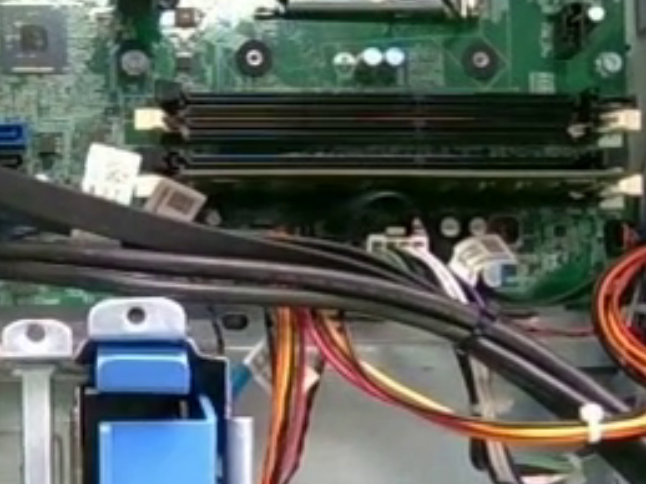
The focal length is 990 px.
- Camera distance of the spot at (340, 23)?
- 338 millimetres or so.
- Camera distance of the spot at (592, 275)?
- 344 millimetres or so.
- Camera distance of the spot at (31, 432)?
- 169 millimetres or so.
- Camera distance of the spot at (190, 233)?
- 248 millimetres or so.
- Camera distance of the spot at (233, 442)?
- 181 millimetres or so.
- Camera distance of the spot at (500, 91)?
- 346 millimetres or so.
